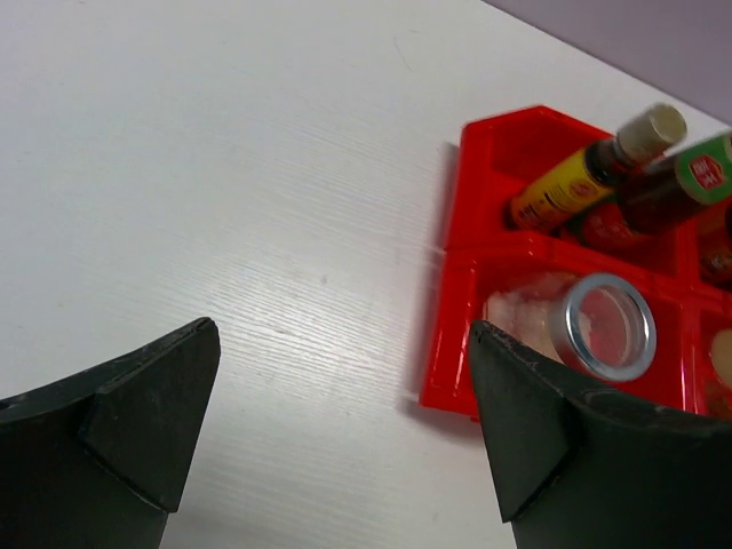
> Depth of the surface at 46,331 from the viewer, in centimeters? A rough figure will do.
28 centimeters.
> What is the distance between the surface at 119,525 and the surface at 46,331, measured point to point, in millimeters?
245 millimeters.
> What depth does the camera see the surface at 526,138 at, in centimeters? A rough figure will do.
36 centimeters.
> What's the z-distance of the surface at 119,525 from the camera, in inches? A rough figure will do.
4 inches.
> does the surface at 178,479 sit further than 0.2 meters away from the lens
No.
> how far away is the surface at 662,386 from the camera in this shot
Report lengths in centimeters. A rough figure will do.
33 centimeters.
